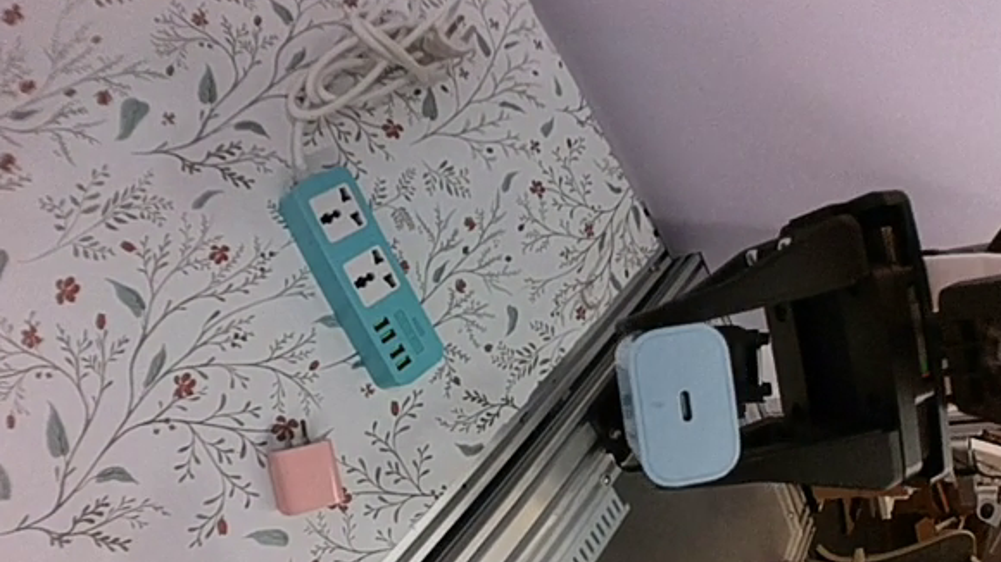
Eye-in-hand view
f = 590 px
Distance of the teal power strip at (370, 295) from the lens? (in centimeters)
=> 38.7 centimeters.
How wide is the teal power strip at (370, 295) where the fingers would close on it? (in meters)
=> 0.056 meters.
